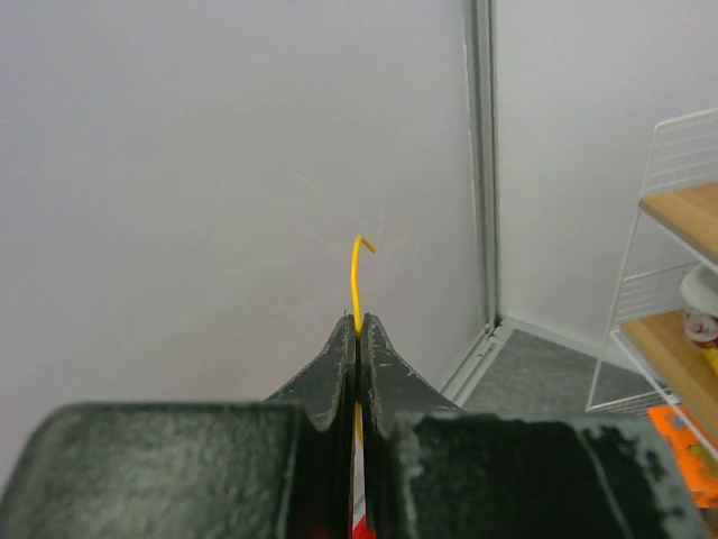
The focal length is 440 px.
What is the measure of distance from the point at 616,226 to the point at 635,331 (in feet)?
0.670

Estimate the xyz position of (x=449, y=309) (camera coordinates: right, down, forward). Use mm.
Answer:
(146, 68, 770)

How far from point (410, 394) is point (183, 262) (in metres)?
0.322

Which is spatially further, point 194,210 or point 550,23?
point 550,23

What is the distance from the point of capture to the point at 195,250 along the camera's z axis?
366 millimetres

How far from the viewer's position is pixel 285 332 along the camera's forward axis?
0.479 m

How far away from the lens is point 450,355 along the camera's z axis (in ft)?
2.704

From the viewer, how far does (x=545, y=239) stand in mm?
717

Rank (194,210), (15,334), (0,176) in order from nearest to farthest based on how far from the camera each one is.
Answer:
(0,176)
(15,334)
(194,210)

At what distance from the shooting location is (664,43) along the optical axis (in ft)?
1.559

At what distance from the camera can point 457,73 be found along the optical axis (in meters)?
0.587

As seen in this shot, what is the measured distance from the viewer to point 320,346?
0.530 metres

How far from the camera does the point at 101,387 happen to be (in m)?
0.337

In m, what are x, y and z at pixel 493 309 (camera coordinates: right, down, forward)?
(0.251, 0.077, 0.870)

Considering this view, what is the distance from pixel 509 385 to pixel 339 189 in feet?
1.562

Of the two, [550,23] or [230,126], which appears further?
[550,23]
